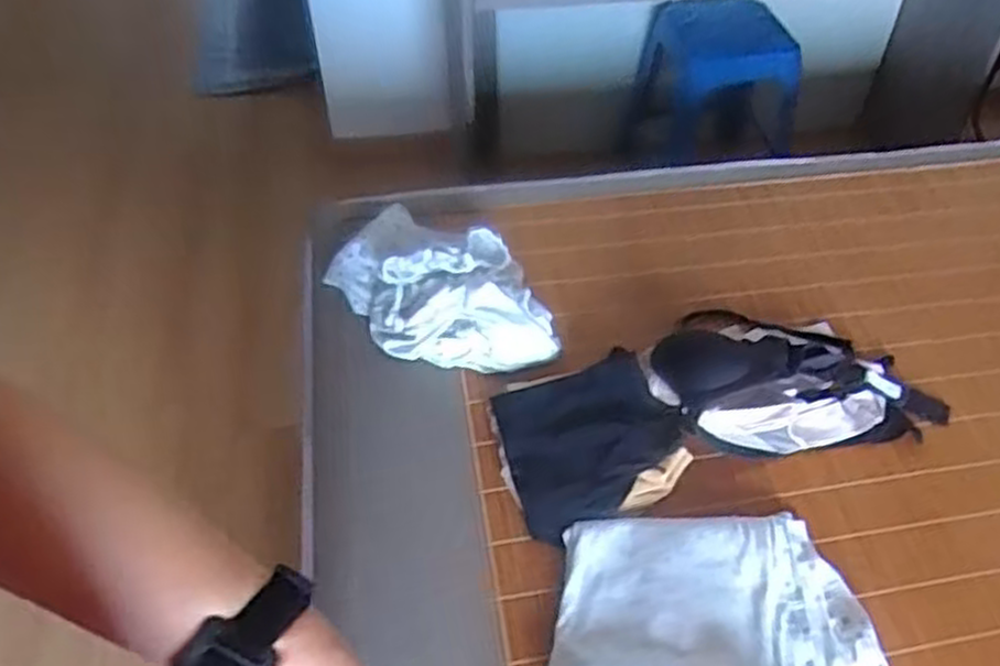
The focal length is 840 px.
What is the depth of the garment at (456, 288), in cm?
103.1
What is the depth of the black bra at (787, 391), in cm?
99.2
